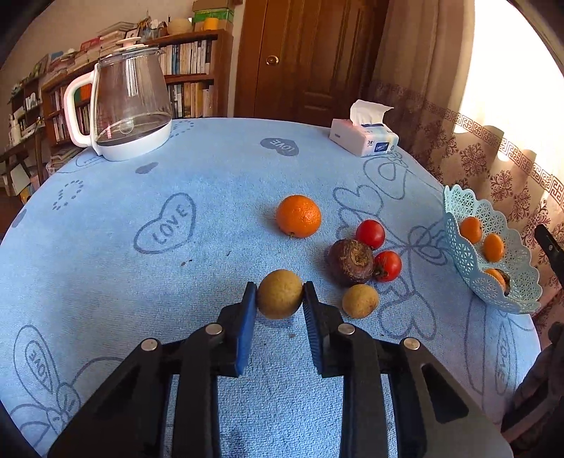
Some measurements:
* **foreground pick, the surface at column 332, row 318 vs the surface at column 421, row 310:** surface at column 332, row 318
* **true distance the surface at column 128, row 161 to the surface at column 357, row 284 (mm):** 342
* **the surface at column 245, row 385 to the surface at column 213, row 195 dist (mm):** 185
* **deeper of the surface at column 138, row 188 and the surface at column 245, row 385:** surface at column 138, row 188
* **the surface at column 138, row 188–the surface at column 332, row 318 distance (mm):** 249
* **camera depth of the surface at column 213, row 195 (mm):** 224
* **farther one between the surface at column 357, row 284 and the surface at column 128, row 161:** surface at column 128, row 161
